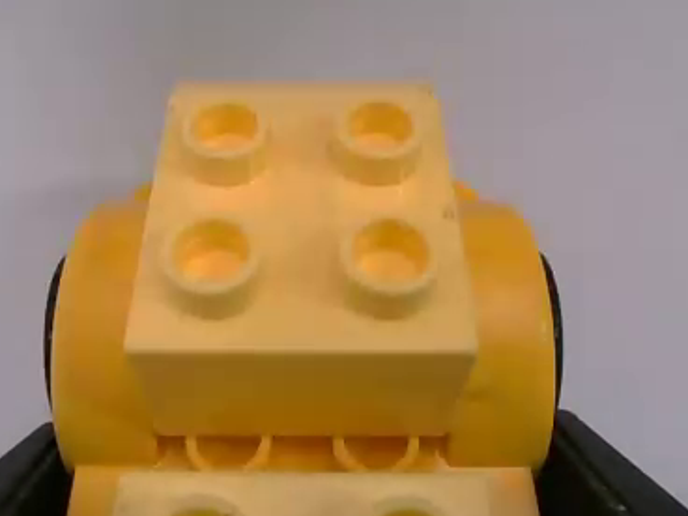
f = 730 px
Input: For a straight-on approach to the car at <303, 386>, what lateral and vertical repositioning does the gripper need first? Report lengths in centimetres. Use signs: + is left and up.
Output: 0.0, 2.7
